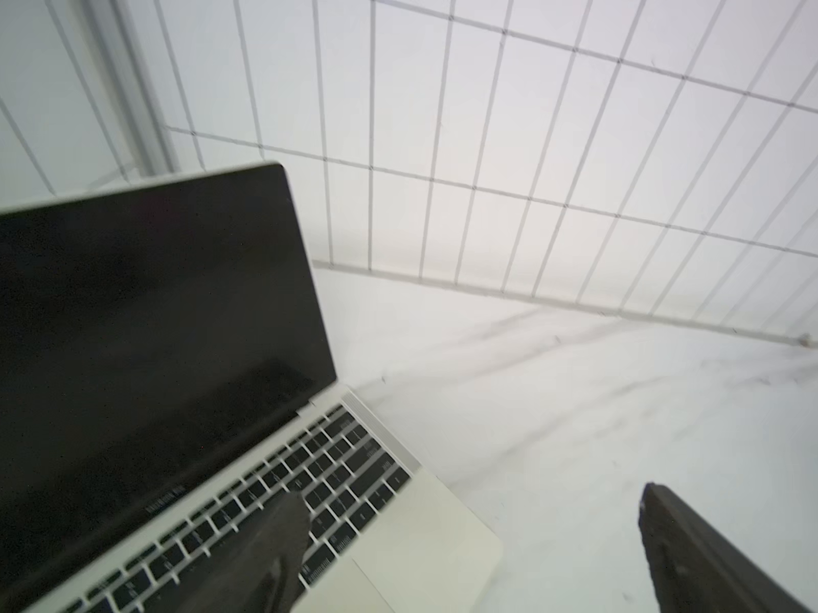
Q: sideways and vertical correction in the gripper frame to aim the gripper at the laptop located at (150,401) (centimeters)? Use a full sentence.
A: To center the laptop located at (150,401) on the tool axis, the gripper moves 20 centimeters to the left and 7 centimeters down.
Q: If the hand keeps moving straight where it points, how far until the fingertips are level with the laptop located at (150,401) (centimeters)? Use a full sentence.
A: Along where the gripper points, the separation between its tips and the laptop located at (150,401) is 11 centimeters.
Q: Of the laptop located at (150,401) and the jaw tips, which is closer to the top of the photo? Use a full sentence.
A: The laptop located at (150,401) is closer to the top edge than the jaw tips.
